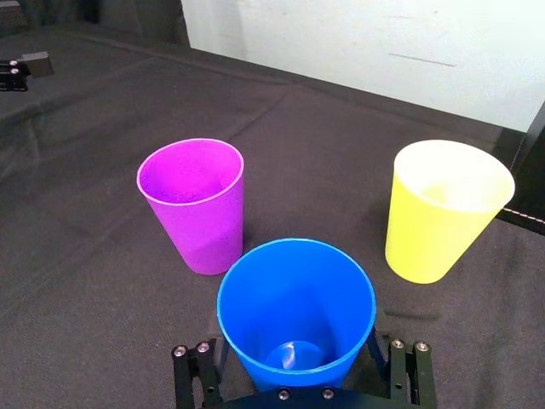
Which lies at the greater depth: the spot at [292, 70] or the spot at [426, 267]?
the spot at [292, 70]
Which lies at the greater depth: the spot at [476, 331] or the spot at [83, 71]?
the spot at [83, 71]
Which lies at the greater depth: the spot at [359, 319] or the spot at [492, 191]?
the spot at [492, 191]
